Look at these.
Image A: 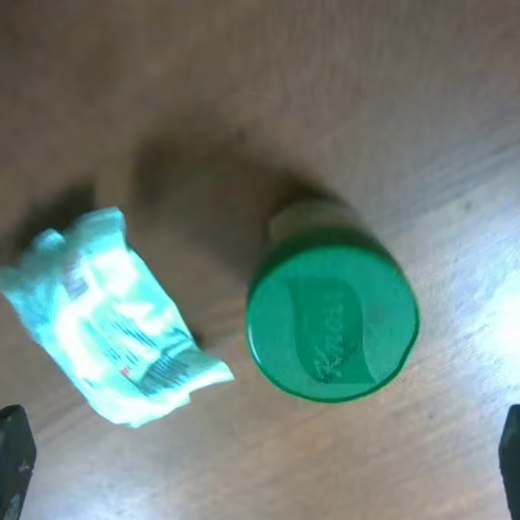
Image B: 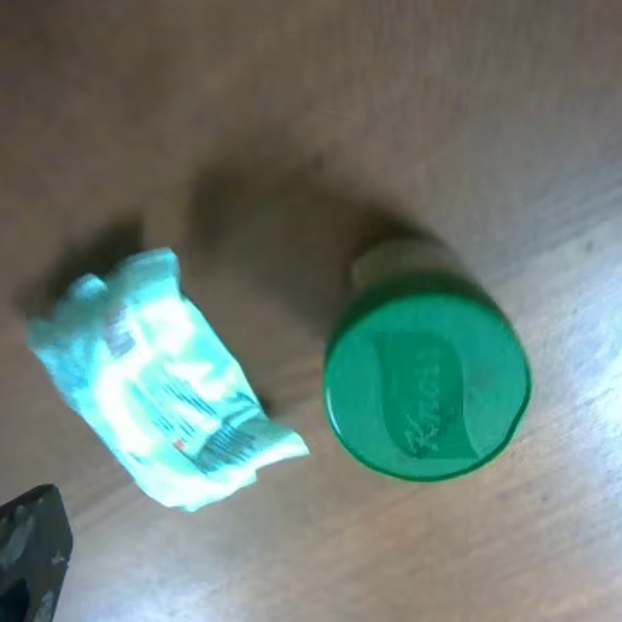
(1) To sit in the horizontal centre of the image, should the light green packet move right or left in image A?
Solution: right
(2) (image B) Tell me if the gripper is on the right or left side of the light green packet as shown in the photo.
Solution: right
